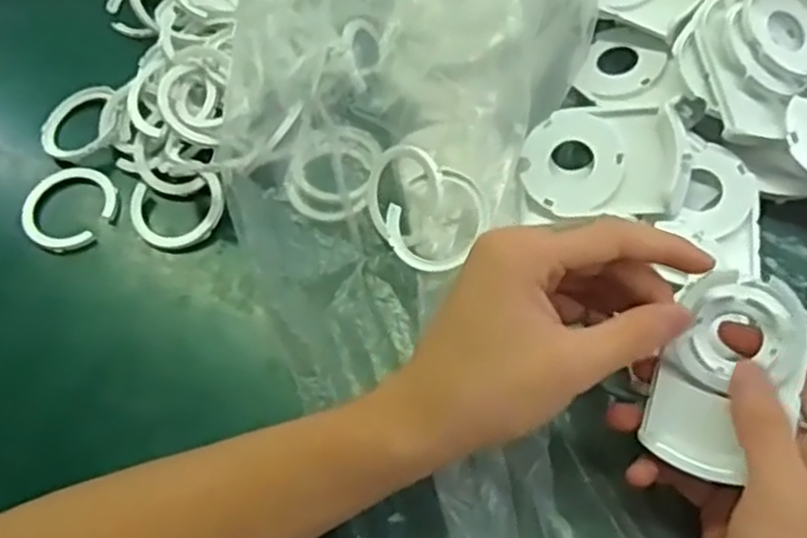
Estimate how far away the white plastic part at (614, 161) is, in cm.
40.6
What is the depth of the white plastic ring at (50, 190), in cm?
44.4
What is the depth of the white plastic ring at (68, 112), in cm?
46.8
